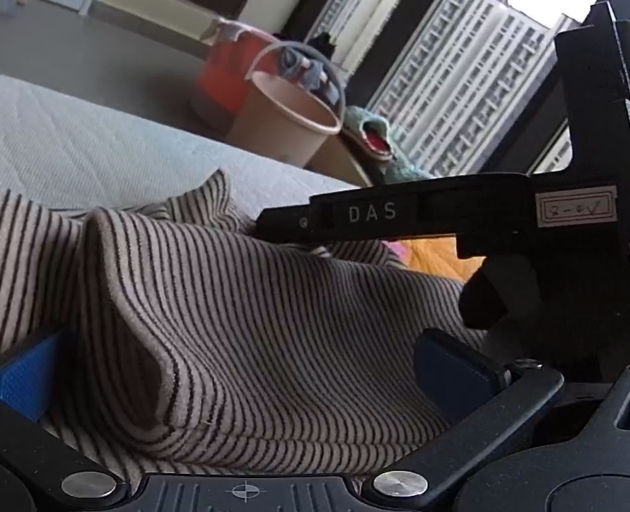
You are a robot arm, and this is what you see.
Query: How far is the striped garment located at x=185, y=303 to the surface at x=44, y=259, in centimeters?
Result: roughly 4.5 cm
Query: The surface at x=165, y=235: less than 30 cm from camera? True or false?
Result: True.
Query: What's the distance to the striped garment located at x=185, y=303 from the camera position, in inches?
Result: Close to 5.6 in.
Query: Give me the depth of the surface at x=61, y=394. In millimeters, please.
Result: 121 mm or so.
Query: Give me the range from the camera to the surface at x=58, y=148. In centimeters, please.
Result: Roughly 22.6 cm from the viewpoint.
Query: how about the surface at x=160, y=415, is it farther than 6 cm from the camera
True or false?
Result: True.
